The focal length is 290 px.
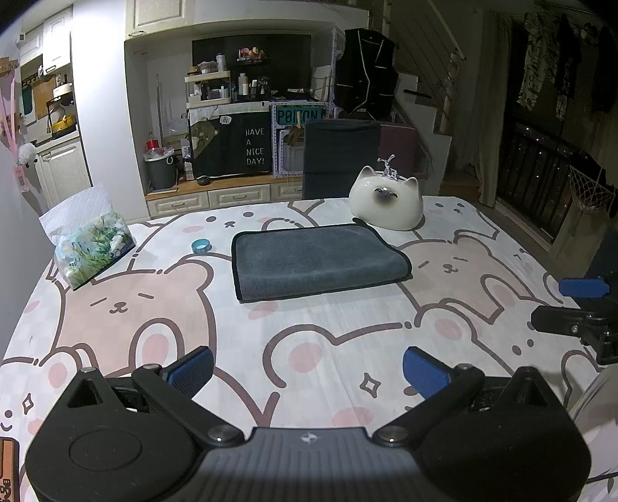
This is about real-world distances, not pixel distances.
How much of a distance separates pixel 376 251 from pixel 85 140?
2218 mm

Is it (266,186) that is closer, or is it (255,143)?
(255,143)

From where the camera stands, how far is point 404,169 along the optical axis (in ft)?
6.83

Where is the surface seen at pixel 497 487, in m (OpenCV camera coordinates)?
(0.036, 0.039, 0.035)

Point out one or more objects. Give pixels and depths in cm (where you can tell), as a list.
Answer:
- bear-print counter [309,348]: 38.7 cm
- ceramic cat [386,203]: 59.7 cm
- towel [317,261]: 51.5 cm
- small blue ring [201,245]

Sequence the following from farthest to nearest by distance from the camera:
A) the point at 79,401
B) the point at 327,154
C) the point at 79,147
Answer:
the point at 79,147 → the point at 327,154 → the point at 79,401

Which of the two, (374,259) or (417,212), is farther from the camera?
(417,212)

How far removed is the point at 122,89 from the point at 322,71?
1.48 m

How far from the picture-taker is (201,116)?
174.5cm

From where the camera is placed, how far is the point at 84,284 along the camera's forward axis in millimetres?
457

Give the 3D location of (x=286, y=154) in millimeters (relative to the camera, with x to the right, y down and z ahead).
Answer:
(-165, -961, 2026)

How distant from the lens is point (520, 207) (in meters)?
2.38

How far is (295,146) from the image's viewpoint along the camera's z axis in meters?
1.99

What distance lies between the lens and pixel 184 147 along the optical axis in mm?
1983

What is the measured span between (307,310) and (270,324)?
6.2 centimetres

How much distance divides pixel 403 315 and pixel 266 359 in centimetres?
22.1

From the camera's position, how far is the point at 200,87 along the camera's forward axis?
64.79 inches

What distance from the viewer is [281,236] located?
1.885ft
